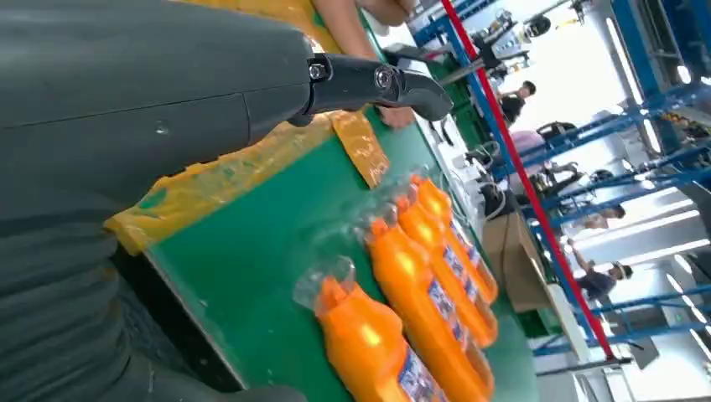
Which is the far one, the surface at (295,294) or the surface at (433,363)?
The surface at (433,363) is deeper.
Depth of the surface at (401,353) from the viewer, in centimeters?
33.2 cm or so.
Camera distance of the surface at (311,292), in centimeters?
Estimated at 32.6 cm.
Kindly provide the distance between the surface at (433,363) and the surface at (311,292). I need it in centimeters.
It's about 19.4 cm.
